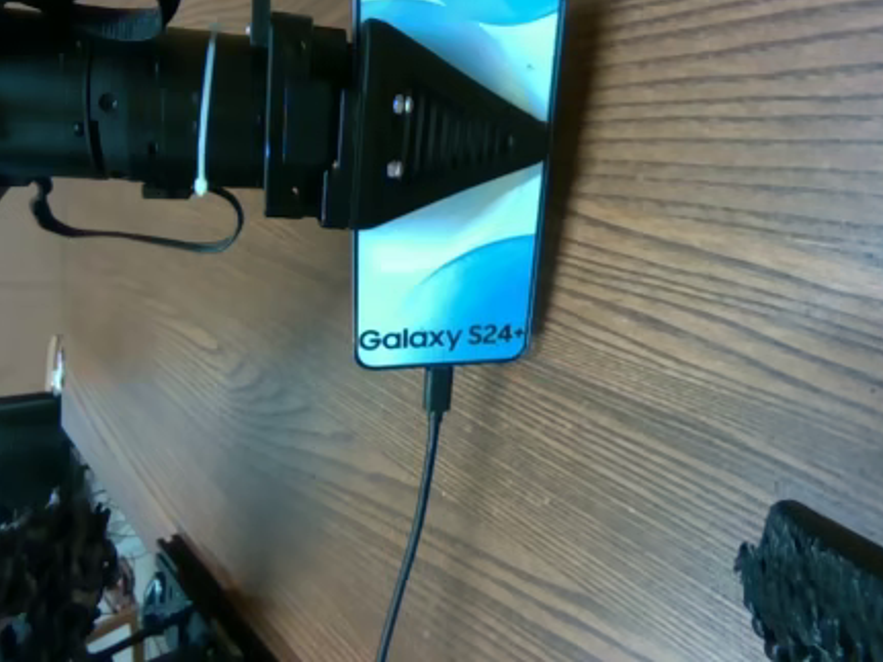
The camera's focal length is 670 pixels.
I need the distance from the fingertips to the slim smartphone at (449,259). A rough figure will do.
18 cm.
